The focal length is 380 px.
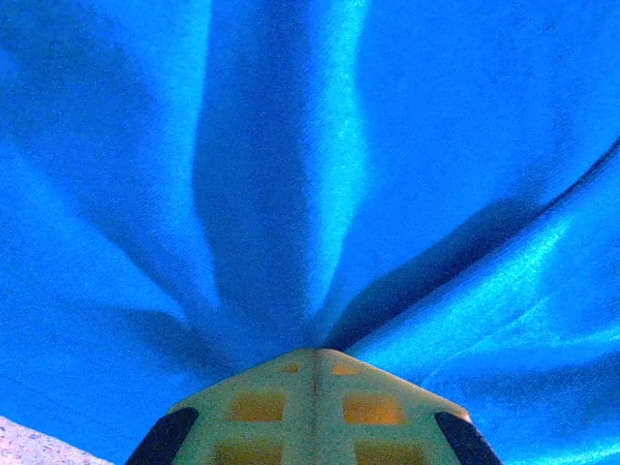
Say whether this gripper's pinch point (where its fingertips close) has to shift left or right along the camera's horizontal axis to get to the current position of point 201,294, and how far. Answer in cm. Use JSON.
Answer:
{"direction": "left", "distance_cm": 2.8}

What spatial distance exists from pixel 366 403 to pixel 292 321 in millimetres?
31

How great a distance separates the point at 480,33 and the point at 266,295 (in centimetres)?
7.1

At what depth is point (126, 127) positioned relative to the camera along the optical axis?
74mm

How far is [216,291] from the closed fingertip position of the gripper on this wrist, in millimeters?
31

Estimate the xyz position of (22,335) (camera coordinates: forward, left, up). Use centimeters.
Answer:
(10.6, 8.2, -2.9)

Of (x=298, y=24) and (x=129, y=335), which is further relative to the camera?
(x=129, y=335)

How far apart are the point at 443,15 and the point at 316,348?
0.255 feet

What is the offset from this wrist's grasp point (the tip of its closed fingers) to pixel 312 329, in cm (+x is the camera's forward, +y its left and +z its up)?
(0.2, 0.1, 1.0)

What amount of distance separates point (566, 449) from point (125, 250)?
0.458 ft

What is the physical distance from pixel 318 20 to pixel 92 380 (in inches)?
4.63

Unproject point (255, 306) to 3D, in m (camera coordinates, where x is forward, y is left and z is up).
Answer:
(0.096, 0.014, -0.019)

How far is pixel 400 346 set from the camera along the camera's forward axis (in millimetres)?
95

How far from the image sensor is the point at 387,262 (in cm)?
8.8

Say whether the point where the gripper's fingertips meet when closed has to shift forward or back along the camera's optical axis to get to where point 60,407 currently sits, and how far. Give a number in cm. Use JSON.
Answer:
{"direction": "forward", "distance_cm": 3.0}

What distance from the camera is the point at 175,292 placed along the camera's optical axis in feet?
0.311

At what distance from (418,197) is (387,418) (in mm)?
44

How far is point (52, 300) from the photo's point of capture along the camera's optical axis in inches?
3.90

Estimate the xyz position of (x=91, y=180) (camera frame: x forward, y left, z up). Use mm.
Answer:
(81, 47, 11)

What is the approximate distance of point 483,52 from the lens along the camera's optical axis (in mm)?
66

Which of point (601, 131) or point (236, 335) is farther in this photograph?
point (236, 335)

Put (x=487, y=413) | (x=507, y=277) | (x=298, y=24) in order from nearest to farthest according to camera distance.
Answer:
(x=298, y=24) < (x=507, y=277) < (x=487, y=413)

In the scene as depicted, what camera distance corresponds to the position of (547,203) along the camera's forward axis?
0.078 m

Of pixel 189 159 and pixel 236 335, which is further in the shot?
pixel 236 335

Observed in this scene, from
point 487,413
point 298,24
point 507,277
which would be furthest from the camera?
point 487,413

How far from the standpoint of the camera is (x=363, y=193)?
0.081 m

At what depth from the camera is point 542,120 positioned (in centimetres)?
7.0
